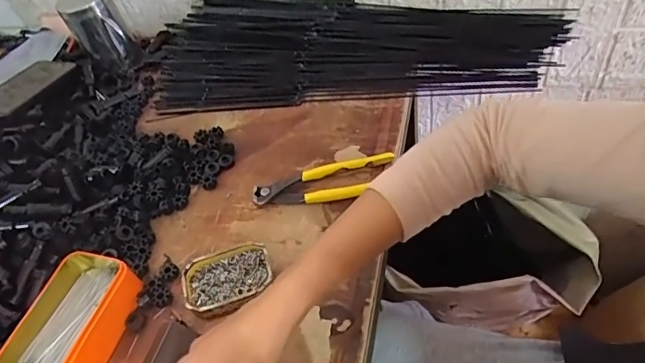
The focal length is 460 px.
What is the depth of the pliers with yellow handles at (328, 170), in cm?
52.8
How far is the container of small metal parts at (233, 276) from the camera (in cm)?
46.9
